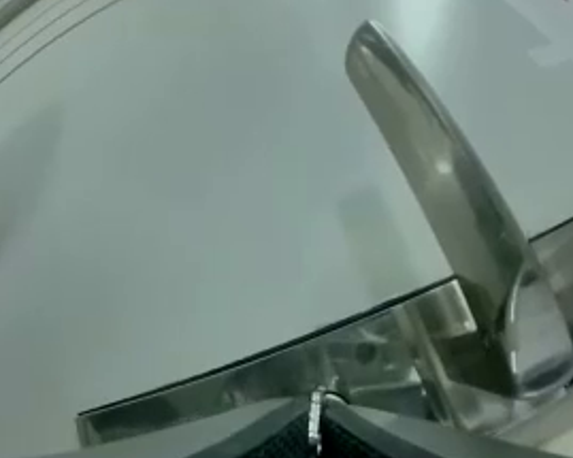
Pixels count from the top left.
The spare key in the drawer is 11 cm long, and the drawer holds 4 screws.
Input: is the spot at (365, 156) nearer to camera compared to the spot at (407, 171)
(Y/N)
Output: N.
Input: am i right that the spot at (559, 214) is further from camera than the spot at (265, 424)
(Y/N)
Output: Y.
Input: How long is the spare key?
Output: The spare key is 11 cm long.
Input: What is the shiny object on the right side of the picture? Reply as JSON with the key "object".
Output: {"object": "metal lever handle"}
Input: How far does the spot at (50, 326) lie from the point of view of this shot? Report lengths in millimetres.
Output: 181 millimetres.
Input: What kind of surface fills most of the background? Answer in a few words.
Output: A smooth, pale grey surface
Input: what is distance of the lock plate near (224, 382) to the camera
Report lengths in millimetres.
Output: 141 millimetres.
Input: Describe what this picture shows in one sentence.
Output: A close-up, tilted view shows a shiny metal lever handle and a reflective metal plate against a smooth pale grey surface, with part of the gripper at the bottom edge.
